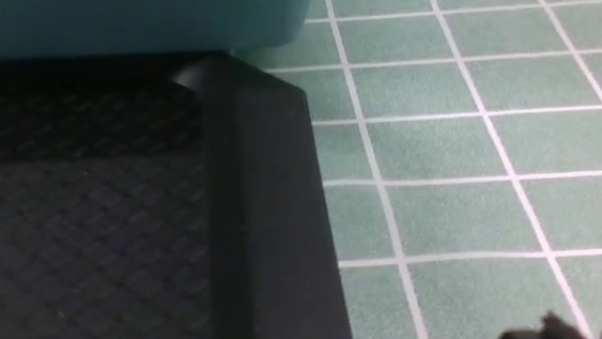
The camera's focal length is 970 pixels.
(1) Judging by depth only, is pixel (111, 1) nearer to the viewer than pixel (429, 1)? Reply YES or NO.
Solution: YES
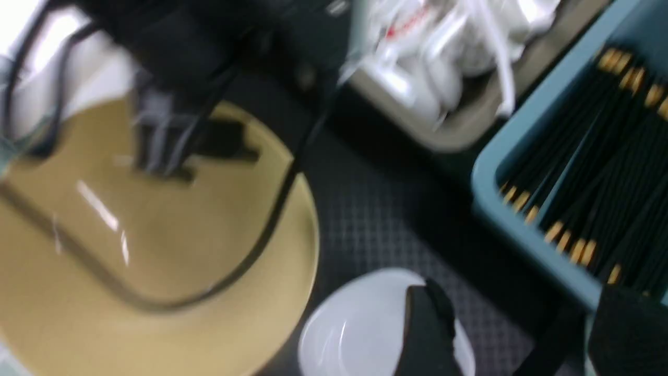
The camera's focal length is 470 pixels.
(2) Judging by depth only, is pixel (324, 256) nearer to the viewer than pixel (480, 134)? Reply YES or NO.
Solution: NO
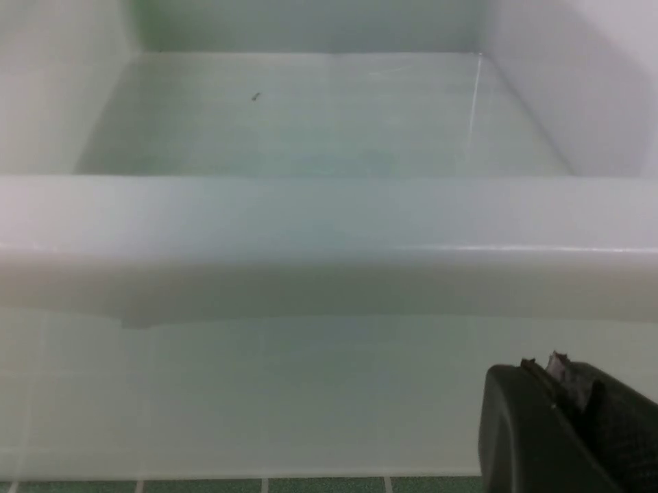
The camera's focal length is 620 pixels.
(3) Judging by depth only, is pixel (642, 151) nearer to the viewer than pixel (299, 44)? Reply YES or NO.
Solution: YES
